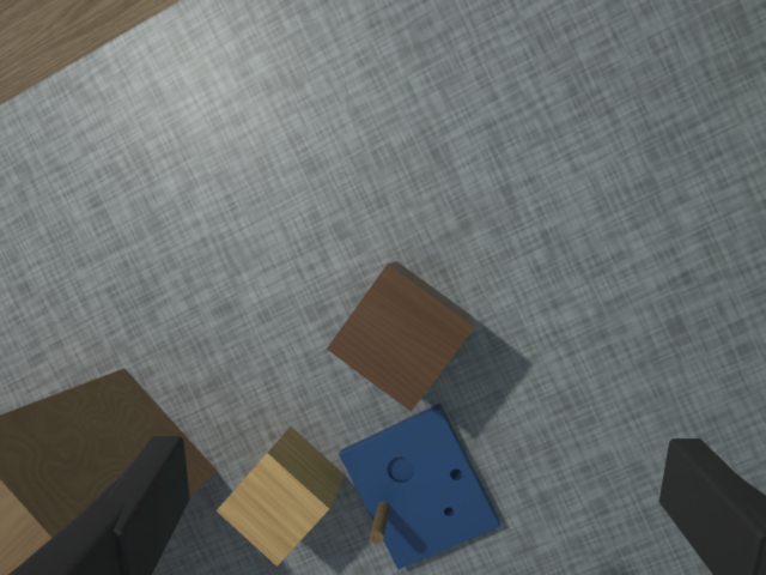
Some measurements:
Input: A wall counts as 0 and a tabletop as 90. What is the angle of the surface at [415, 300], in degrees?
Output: about 90°
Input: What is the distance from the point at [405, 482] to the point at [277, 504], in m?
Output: about 0.07 m
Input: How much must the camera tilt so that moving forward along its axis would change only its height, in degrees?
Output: about 8°
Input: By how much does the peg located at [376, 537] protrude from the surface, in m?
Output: about 0.03 m
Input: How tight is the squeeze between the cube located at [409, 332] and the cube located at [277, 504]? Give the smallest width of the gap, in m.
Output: about 0.06 m
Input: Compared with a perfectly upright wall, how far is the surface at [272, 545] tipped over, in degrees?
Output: about 90°
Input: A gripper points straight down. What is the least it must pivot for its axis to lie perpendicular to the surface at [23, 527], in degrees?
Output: about 0°
